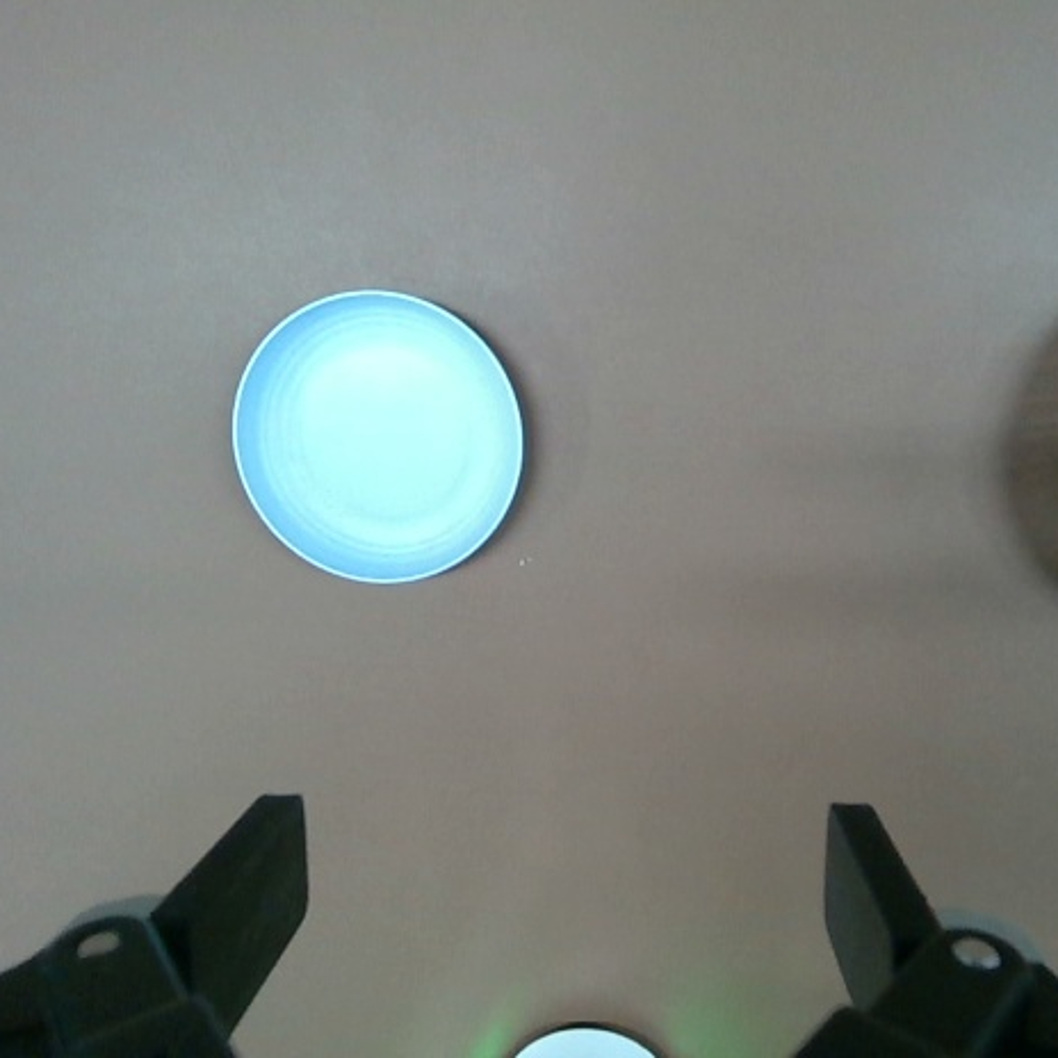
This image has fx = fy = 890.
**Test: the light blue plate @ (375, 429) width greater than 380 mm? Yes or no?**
No

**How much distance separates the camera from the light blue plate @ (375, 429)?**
61.6 cm

